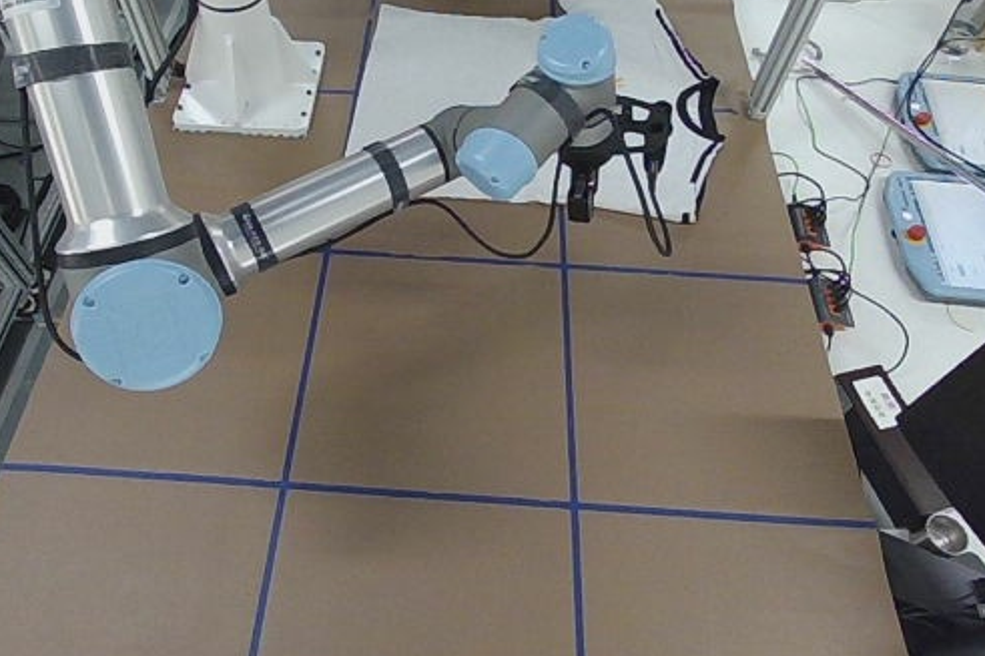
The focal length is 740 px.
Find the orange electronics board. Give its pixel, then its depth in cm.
(811, 227), 138.0 cm
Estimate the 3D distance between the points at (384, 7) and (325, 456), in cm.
103.6
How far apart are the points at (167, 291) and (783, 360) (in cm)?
93.6
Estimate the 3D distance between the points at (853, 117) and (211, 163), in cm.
134.6
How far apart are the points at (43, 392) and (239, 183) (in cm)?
47.8
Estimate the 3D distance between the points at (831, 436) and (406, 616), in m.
0.653
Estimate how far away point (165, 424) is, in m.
1.075
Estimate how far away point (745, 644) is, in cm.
90.9
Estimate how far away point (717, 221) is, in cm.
129.6
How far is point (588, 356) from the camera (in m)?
1.141
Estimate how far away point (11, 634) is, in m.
0.915
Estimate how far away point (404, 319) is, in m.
1.178
